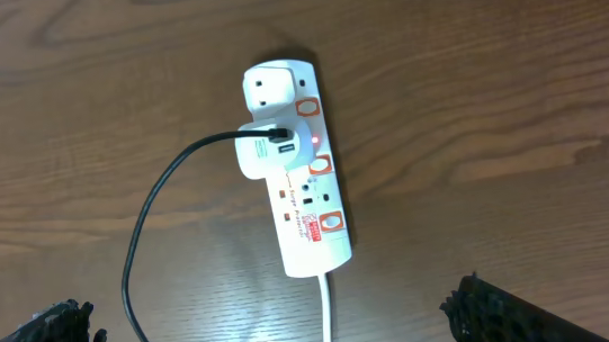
Which way should I jog the tool to line it up with the strip near (306, 205), left or right?
A: right
B: left
Answer: A
From the jaws, how far left or right is the white adapter near (265, 152)?
Answer: Right: 0.3 in
If the hand keeps moving straight where it points, how far until the fingertips are level with the white adapter near (265, 152)?
A: 29.6 in
B: 16.7 in
C: 9.4 in
Answer: C
How far should I advance the hand so its fingertips are level with the strip near (306, 205)?
A: 14.4 in
B: 6.1 in
C: 9.4 in
D: 22.2 in
Answer: C
